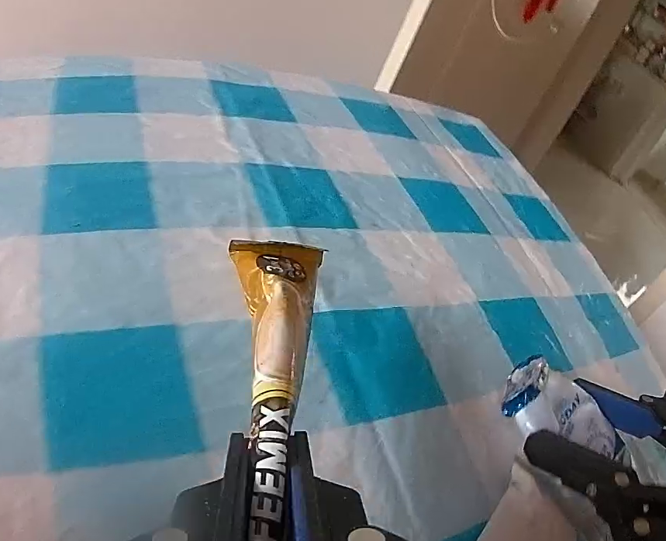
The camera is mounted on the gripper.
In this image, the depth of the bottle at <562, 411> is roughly 0.201 meters.
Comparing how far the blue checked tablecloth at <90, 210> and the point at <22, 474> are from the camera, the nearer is the point at <22, 474>.
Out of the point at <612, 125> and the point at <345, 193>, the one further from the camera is the point at <612, 125>.
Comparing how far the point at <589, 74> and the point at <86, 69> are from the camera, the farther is the point at <589, 74>.
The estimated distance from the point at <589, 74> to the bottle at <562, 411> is 1.868 meters.
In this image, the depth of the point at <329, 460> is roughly 0.168 meters.
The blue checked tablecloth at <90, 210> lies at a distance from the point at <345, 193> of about 0.150 meters.
